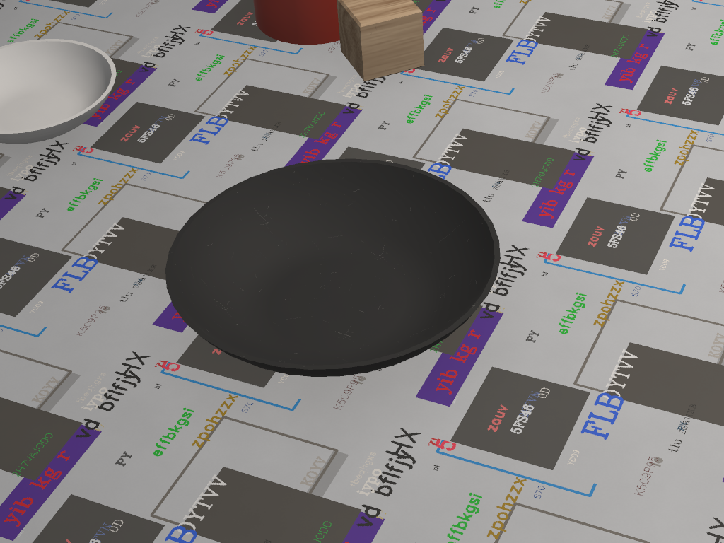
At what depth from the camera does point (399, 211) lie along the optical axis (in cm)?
81.4

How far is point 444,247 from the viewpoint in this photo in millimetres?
791

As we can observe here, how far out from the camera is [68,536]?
66.9 cm

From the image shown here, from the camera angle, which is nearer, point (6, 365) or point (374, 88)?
point (6, 365)

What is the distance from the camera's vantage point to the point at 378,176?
2.689ft

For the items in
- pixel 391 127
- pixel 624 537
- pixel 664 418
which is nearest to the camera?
pixel 624 537

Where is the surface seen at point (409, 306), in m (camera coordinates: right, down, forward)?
(0.025, 0.019, 0.772)

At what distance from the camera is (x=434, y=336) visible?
70.4 centimetres

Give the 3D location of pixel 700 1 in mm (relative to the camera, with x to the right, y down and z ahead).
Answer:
(234, -186, 1009)

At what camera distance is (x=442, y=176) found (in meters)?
0.869

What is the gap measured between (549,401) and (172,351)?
19.8 centimetres

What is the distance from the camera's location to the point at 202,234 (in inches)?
31.15

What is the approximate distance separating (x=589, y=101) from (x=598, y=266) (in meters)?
0.165

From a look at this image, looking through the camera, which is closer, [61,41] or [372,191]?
[372,191]

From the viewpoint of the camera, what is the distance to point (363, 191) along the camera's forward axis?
2.696 ft

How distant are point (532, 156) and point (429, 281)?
137mm

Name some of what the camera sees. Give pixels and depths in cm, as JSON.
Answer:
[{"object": "bowl", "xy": [333, 266], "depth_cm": 80.2}]

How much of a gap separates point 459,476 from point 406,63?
36.1cm
